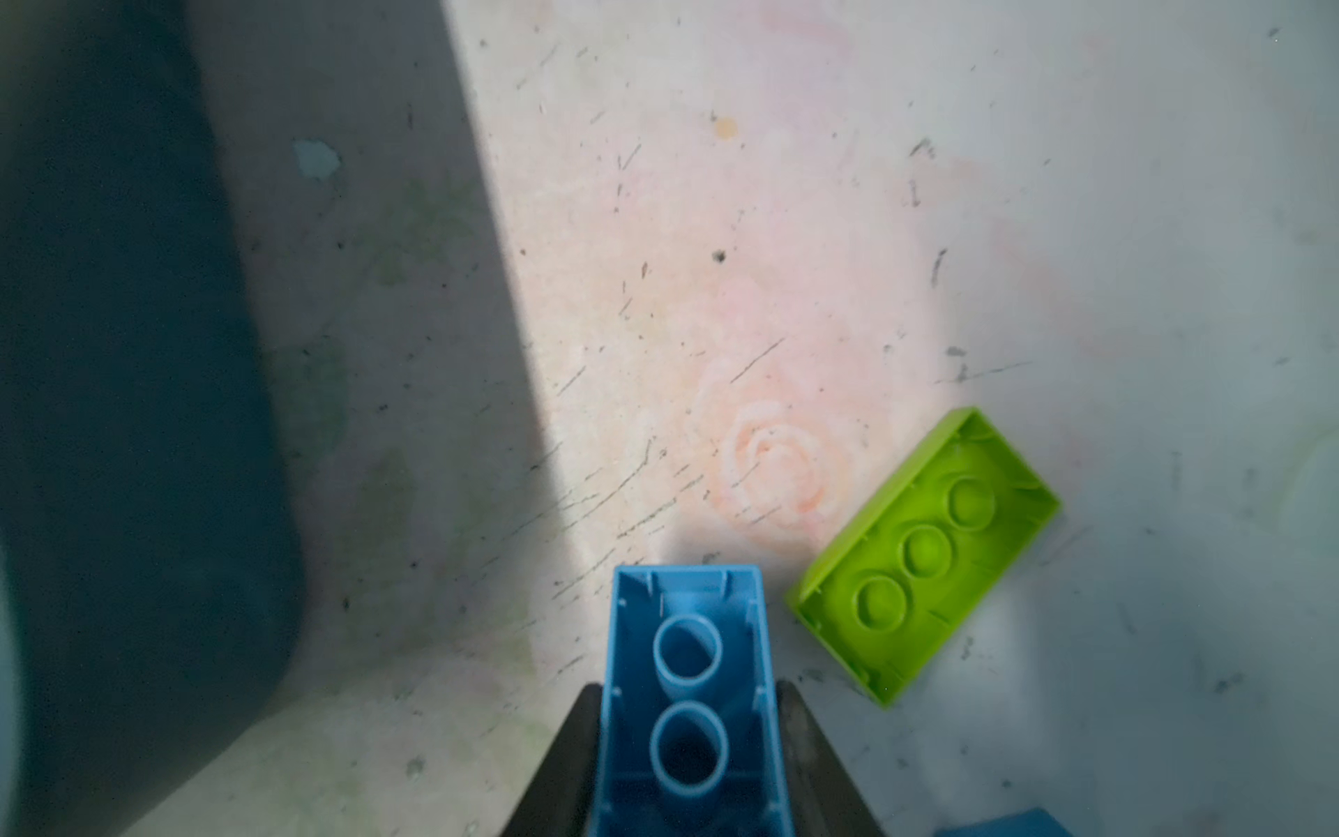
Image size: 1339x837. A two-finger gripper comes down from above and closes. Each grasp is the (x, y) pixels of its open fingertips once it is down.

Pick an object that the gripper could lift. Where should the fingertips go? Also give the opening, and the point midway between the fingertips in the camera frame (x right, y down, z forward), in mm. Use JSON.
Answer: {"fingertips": [[835, 465], [984, 631]], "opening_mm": 57, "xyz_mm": [60, 27, 124]}

